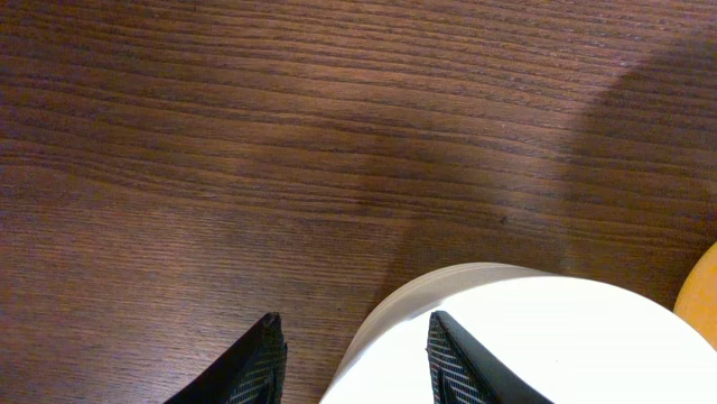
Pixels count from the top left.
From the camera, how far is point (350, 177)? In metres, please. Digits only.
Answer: 0.130
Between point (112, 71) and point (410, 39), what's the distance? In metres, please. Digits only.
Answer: 0.103
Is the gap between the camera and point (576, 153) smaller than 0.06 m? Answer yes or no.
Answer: No.
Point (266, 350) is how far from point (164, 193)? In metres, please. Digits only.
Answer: 0.081
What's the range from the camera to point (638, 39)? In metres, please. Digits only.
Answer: 0.124
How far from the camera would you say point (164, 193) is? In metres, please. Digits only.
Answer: 0.131
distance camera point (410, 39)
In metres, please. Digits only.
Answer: 0.123
